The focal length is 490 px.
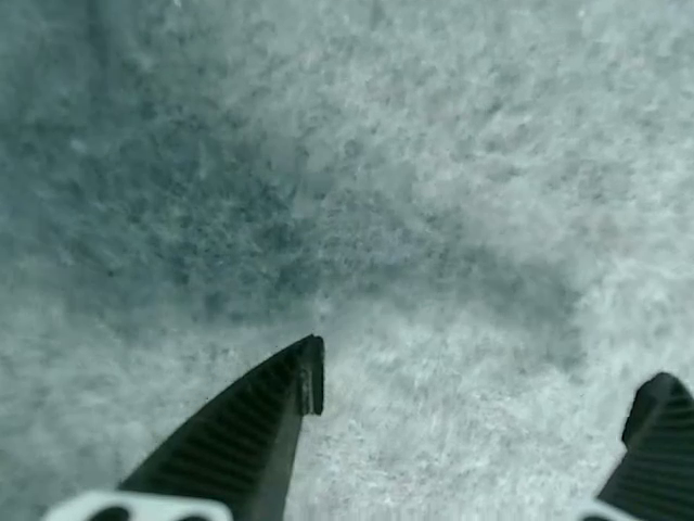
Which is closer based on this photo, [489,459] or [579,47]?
[579,47]

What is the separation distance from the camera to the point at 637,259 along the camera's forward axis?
12.3 centimetres

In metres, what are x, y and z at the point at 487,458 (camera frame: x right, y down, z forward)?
(0.036, 0.056, 0.140)

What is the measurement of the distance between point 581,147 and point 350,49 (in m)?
0.058

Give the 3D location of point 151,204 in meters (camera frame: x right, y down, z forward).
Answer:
(-0.051, -0.014, 0.120)

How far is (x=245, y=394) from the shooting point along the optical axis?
10.0cm

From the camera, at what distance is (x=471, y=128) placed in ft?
0.375

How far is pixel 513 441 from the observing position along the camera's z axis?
0.138 metres

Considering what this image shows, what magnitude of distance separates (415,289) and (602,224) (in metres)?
0.048

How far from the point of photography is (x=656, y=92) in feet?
0.369

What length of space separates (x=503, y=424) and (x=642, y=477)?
56 mm

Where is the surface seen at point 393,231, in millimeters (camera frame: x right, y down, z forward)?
(8, -7, 121)

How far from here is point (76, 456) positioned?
137 millimetres

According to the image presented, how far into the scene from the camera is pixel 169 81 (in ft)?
0.365

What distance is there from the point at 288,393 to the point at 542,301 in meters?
0.069

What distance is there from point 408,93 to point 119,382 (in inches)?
4.14

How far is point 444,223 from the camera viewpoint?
12.1 centimetres

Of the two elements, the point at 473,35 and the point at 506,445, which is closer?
the point at 473,35

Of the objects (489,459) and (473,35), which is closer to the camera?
(473,35)

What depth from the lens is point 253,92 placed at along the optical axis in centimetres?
11.2

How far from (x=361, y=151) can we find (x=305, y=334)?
50mm
